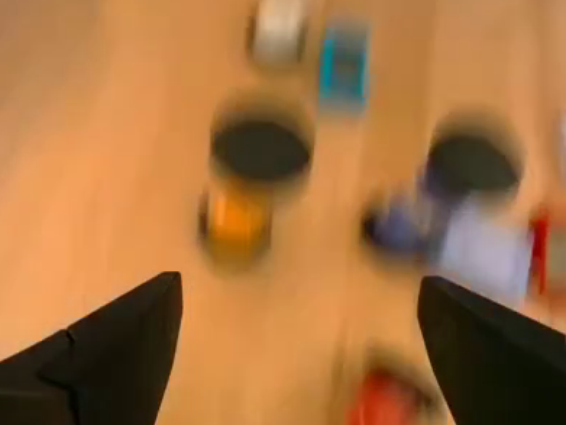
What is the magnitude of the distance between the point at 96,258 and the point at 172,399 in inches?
3.54

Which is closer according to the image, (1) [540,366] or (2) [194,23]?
(1) [540,366]

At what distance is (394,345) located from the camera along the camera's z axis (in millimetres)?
286

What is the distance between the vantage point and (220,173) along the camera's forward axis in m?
0.197

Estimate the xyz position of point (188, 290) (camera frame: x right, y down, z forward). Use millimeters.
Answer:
(-55, 45, 270)

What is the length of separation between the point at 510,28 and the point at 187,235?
13.78 inches

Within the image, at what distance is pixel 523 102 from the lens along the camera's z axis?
395mm

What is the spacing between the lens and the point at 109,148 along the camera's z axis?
293 millimetres

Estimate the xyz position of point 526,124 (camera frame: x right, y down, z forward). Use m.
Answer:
(0.194, -0.071, 0.386)

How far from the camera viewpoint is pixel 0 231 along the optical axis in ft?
0.845

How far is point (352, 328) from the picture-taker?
284mm

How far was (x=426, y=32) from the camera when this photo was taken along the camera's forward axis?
0.403 metres

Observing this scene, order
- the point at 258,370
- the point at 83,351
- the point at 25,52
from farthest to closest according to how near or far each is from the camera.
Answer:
the point at 25,52 → the point at 258,370 → the point at 83,351

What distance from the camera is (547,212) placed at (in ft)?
1.109

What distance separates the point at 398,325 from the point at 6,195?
9.79 inches

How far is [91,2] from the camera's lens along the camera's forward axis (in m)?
0.336

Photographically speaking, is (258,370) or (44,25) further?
(44,25)

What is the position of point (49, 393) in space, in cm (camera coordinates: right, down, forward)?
(-2.8, 2.2, 5.4)

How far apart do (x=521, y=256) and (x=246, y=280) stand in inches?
6.76

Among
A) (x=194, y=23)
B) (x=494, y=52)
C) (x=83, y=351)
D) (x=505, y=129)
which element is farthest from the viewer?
(x=494, y=52)

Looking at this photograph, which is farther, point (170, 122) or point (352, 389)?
point (170, 122)

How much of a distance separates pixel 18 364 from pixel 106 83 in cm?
28.6

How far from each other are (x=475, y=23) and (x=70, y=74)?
34.1 cm
